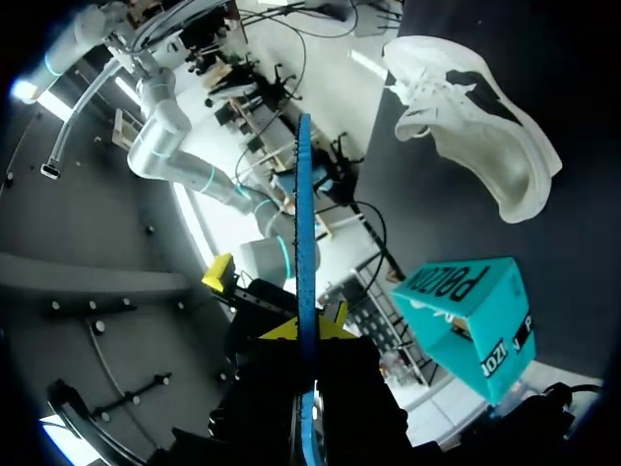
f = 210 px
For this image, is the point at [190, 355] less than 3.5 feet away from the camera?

No

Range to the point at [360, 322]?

About 8.6 feet

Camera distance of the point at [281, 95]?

About 8.6 feet

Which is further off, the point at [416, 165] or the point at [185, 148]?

The point at [185, 148]

